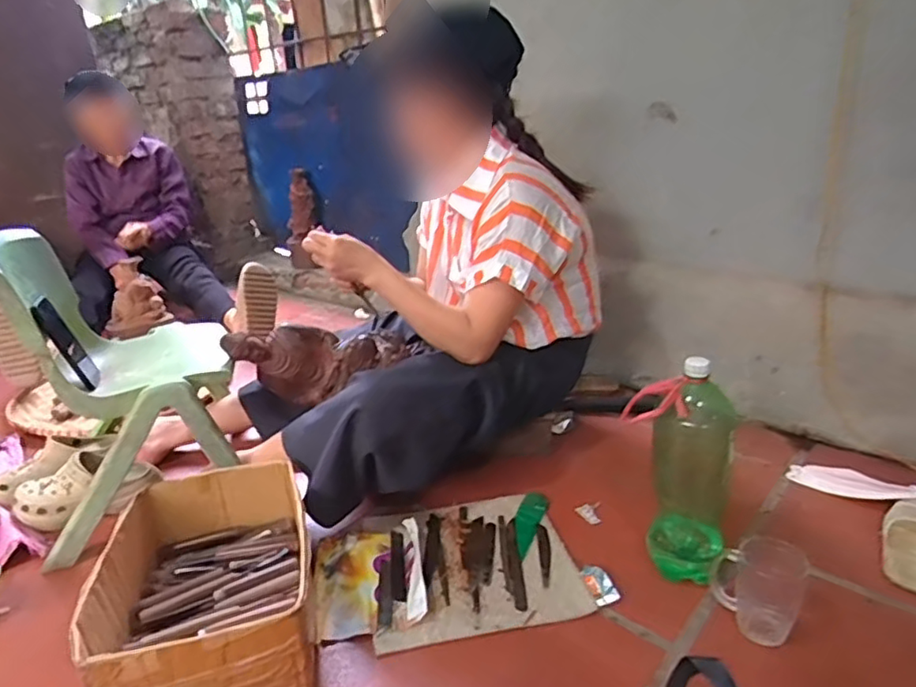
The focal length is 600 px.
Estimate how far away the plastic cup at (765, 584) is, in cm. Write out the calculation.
Opposite edges: (761, 535), (761, 646)
Actual span ≈ 14.3 cm
Span in the image = 646 − 535 = 111 px
Distance = focal length × actual span / span in the image = 600 × 14.3 / 111 = 77.3 cm
